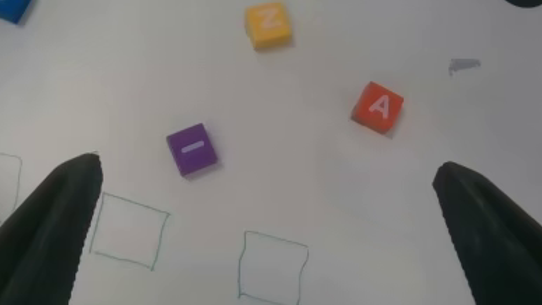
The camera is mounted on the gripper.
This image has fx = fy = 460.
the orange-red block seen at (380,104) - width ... 32 millimetres
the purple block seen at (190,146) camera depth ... 337 millimetres
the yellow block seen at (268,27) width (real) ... 33 millimetres
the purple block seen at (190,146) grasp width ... 30 millimetres
